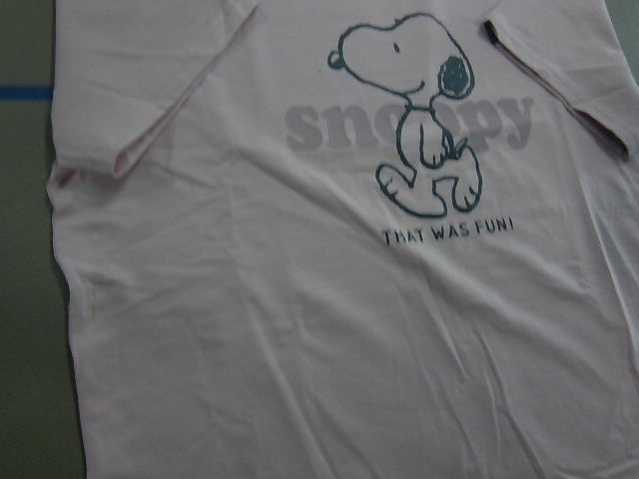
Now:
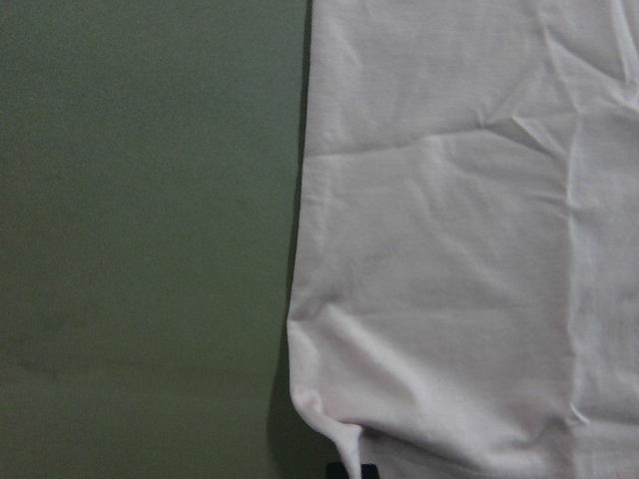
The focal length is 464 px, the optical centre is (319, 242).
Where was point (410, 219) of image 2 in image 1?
out of view
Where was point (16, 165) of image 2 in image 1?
out of view
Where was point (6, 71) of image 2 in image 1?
out of view
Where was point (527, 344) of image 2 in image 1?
out of view
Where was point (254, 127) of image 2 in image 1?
out of view
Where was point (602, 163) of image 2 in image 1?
out of view
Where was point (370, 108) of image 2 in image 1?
out of view
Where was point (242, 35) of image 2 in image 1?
out of view
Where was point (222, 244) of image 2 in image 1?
out of view
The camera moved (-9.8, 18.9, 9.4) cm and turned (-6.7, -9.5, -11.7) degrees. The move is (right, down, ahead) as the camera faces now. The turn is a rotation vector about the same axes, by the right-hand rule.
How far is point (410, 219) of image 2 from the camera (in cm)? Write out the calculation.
In image 1: out of view, so can't triangulate
Depth by eye ≈ 17.9 cm
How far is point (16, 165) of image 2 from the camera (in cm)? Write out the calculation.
In image 1: out of view, so can't triangulate
Depth by eye ≈ 16.2 cm
